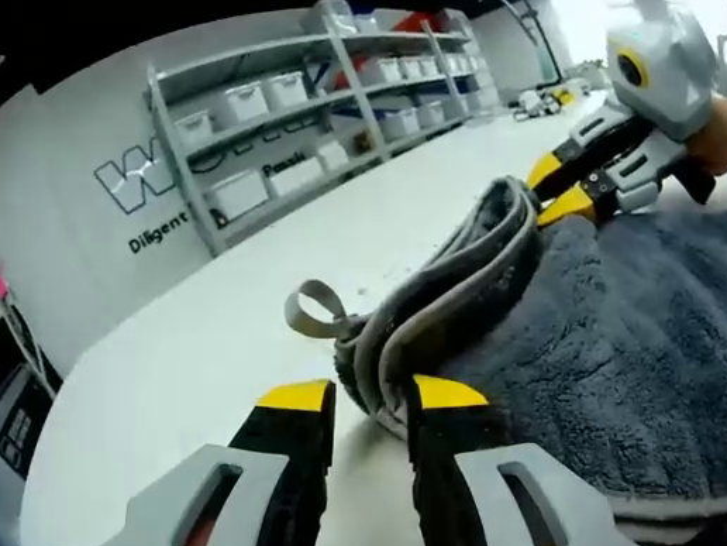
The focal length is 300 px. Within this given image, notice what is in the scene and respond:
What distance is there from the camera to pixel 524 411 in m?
0.079

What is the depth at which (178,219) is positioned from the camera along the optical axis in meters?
2.005

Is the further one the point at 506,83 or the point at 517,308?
the point at 506,83

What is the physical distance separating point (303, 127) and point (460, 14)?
148.42 inches

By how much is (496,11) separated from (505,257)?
6103 millimetres

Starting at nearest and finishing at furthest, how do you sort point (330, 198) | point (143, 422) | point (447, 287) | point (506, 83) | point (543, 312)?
point (543, 312)
point (447, 287)
point (143, 422)
point (330, 198)
point (506, 83)

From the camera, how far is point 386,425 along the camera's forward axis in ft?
0.406

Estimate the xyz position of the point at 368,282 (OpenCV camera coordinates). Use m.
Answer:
(0.004, 0.009, 0.273)

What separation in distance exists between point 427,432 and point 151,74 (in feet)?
6.949

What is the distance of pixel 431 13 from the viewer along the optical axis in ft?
11.104

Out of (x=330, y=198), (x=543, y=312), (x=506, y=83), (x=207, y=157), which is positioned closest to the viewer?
(x=543, y=312)

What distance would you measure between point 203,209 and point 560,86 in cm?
210.1

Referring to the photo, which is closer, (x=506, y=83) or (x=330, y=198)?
(x=330, y=198)

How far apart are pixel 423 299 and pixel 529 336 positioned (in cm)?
4.8

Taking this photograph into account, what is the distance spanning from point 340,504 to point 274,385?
4.17 inches

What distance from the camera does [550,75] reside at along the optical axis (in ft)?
4.459

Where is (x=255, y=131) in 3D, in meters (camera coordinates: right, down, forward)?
(-0.951, -1.214, 2.288)

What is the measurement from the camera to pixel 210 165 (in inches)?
82.88

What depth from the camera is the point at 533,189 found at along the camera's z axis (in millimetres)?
192

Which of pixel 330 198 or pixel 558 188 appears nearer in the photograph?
pixel 558 188

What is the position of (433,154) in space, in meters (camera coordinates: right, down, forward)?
(0.201, -0.337, 0.795)

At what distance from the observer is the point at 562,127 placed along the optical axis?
1.744ft

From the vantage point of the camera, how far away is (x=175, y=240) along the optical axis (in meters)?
2.006
